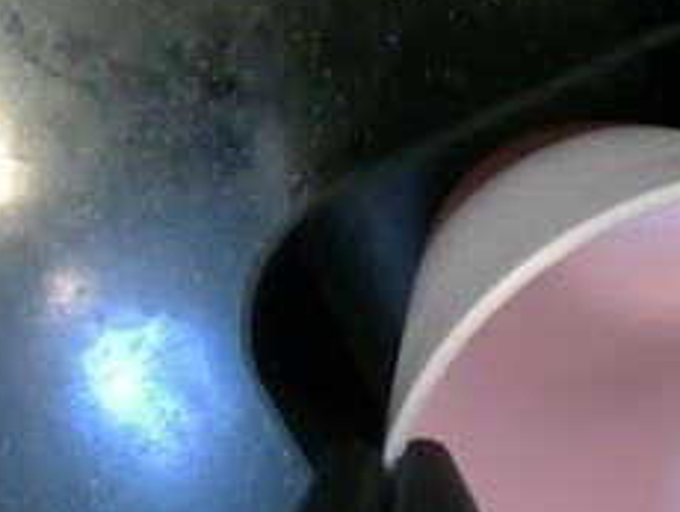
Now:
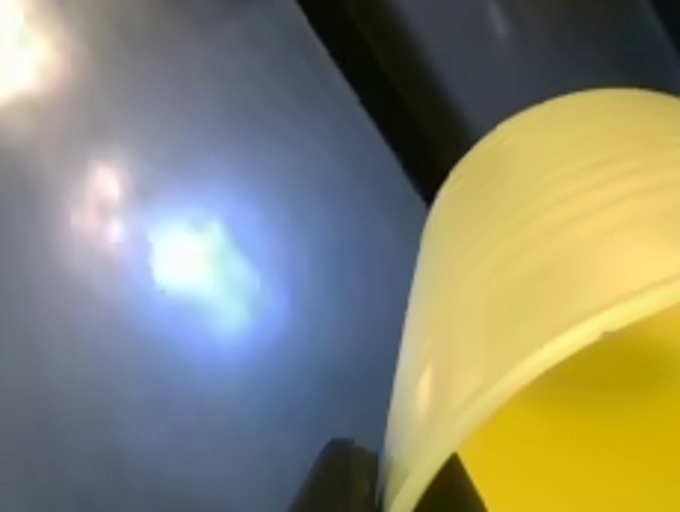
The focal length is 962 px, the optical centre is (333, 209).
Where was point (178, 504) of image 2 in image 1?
out of view
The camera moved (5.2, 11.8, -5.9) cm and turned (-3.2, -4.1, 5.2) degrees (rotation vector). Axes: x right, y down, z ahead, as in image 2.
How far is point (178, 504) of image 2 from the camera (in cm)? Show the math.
Match in image 1: out of view, so can't triangulate
Depth: about 29.6 cm
